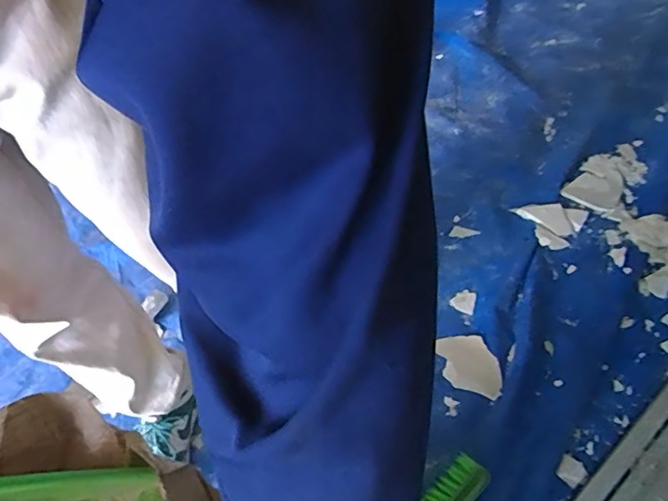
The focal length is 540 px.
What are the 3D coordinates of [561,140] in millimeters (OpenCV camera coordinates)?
(616, -297, 1445)

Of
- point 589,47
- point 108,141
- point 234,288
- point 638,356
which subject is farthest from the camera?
point 589,47

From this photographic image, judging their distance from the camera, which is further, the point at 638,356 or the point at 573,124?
the point at 573,124

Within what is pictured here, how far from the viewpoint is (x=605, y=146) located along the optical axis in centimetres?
145.8

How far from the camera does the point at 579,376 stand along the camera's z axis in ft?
3.611

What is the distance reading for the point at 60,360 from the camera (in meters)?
0.791

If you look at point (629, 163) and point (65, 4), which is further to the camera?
point (629, 163)

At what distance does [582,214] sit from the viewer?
1.310 m

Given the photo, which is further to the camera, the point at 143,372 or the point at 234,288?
the point at 143,372

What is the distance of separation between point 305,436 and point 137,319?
2.526ft

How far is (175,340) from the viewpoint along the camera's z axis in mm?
1147

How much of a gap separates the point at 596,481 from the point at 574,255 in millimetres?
500

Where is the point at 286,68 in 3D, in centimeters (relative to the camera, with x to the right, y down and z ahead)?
(-1.0, -4.0, 11.7)

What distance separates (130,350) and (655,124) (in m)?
1.499

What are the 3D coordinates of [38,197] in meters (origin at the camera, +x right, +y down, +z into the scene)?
(-0.356, -0.064, 0.644)

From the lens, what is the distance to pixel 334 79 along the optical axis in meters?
0.121

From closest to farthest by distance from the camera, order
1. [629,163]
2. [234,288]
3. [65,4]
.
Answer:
1. [234,288]
2. [65,4]
3. [629,163]

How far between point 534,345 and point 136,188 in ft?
2.952

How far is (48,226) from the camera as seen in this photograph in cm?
65.5

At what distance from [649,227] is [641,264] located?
0.113 m

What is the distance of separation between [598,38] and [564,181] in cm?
63.4

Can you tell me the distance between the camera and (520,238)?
4.248 ft

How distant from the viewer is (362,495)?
7.27 inches
